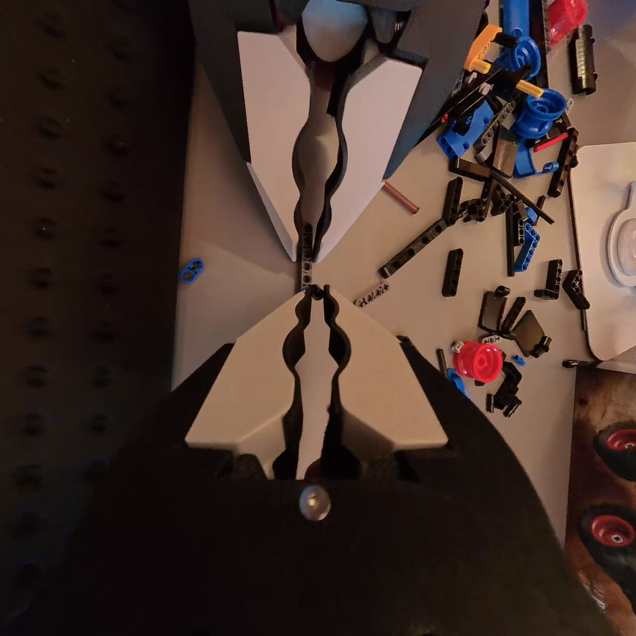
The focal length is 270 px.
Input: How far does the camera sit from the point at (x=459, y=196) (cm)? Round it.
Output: Maybe 21 cm.
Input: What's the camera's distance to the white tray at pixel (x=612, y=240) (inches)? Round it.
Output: It's roughly 11 in from the lens.
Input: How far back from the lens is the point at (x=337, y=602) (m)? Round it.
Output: I'd say 0.04 m.
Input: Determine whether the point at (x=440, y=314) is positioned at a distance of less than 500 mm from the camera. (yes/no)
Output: yes
